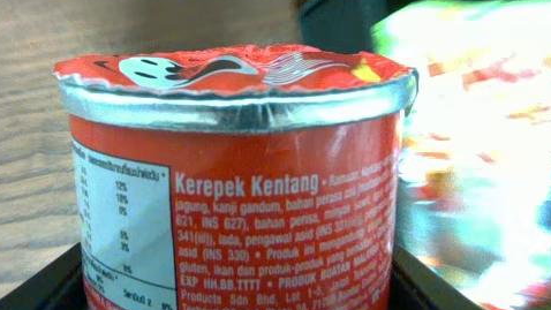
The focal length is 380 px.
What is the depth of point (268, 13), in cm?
19.4
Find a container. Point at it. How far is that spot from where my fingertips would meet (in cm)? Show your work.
Where the fingertips would meet: at (231, 250), depth ≈ 9.5 cm
Container: at (236, 141), depth ≈ 5.2 cm
Forward = object depth - fingertip depth = 5.2 - 9.5 = -4.3 cm
Right of the fingertips ≈ 0.1 cm
Down from the fingertips ≈ -3.1 cm
Distance = √(forward² + right² + down²) = √((-4.3)² + 0.1² + (-3.1)²) = 5.3 cm
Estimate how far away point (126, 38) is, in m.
0.191
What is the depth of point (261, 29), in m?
0.194
